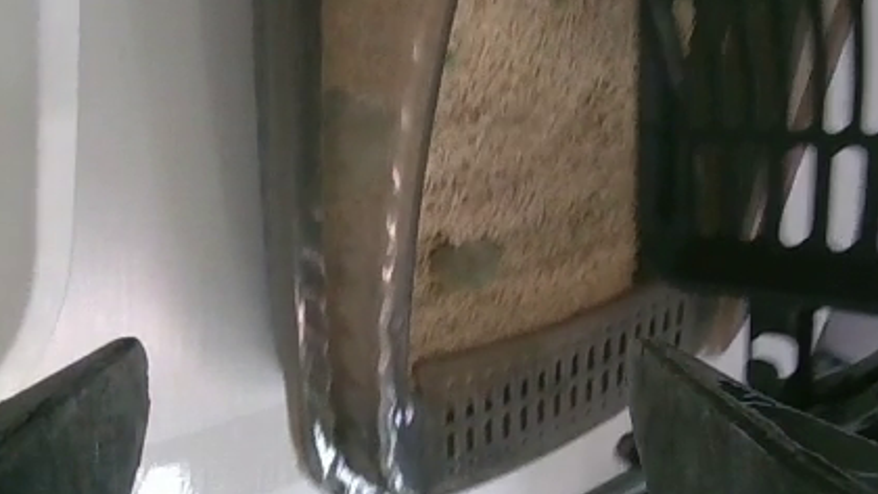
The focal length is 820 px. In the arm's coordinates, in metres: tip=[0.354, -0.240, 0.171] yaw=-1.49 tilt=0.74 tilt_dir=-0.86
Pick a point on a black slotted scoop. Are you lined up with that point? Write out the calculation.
Black slotted scoop: pixel (858, 34)
Where the gripper would land if it went straight down: (103, 142)
Error right in the picture ≈ 0.181 m
Error up in the picture ≈ 0.033 m
Picture right, in the arm's axes = (cos(yaw), sin(yaw)) = (cos(-1.49), sin(-1.49)) = (0.081, -0.997)
Picture up, in the arm's axes = (-sin(yaw), cos(yaw)) = (0.997, 0.081)
Move = error right * picture right + error up * picture up = 0.181 * (0.081, -0.997) + 0.033 * (0.997, 0.081) = (0.048, -0.178) m
Goal = tip + move = (0.354, -0.240) + (0.048, -0.178) = (0.402, -0.418) m
Distance to move = sqrt(0.048^2 + (-0.178)^2) = 0.184 m
Lined up (within 0.02 m)? 0.184 >= 0.02, so no
